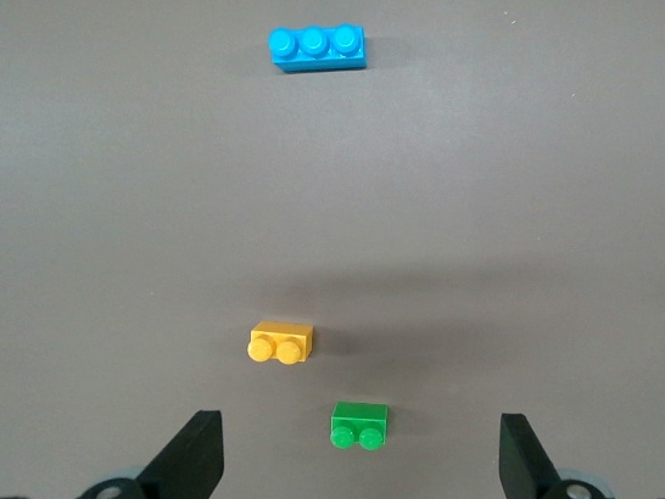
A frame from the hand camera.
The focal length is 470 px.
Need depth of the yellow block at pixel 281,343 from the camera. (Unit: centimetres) Somewhere near 51.0cm.
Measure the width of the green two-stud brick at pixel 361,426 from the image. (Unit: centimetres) Something like 6.3cm.
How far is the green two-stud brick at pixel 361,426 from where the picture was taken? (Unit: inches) I'd estimate 20.9in.
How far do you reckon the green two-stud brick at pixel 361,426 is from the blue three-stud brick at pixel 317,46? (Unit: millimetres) Roughly 406mm.
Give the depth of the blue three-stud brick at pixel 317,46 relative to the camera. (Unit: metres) Looks like 0.458m.
